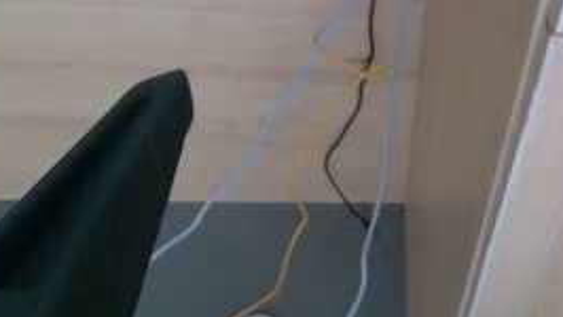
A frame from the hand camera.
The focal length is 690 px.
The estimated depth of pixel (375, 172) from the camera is 115 centimetres.
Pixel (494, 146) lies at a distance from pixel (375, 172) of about 73 centimetres.
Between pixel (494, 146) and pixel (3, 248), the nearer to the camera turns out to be pixel (3, 248).
